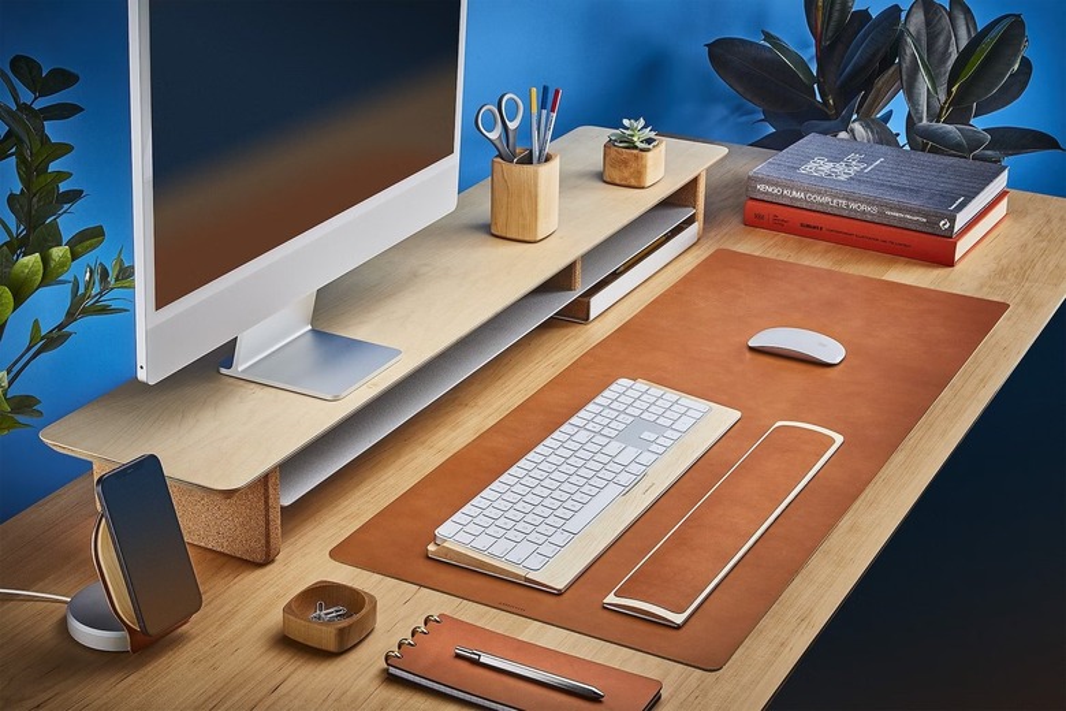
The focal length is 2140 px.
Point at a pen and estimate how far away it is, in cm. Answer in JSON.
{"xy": [529, 673], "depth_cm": 184.1}
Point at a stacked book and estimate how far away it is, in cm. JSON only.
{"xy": [878, 197], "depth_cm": 277.9}
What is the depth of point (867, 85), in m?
3.64
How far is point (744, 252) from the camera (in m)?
2.78
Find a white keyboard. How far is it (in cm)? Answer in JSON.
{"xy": [582, 486], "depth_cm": 211.6}
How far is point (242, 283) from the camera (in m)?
2.02
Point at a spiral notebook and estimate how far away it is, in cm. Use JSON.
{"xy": [506, 687], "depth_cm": 183.2}
